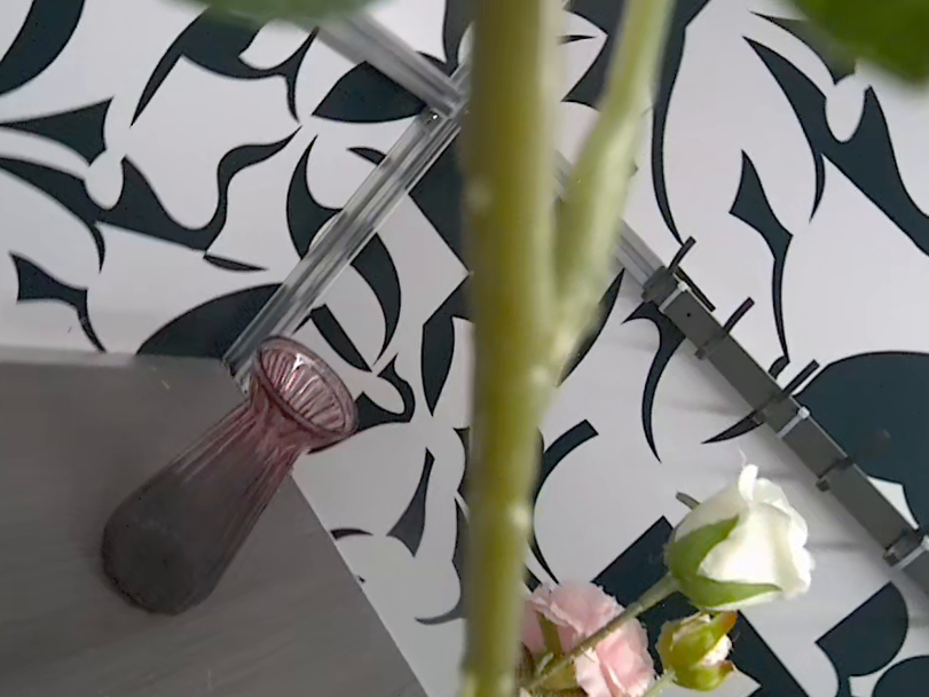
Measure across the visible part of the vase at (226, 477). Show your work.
Actual span ≈ 23.2 cm
Edges: (125, 595), (326, 363)
Span in pixels = √((326 − 125)² + (595 − 363)²) = 307 px
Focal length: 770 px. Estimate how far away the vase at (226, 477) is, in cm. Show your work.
Distance = focal length × actual span ÷ span in pixels = 770 × 23.2 ÷ 307 = 58.2 cm
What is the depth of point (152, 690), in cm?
57.0
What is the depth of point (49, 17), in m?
0.555
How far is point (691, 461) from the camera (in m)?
0.770
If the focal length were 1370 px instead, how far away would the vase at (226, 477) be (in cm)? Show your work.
Distance = focal length × actual span ÷ span in pixels = 1370 × 23.2 ÷ 307 = 103.5 cm
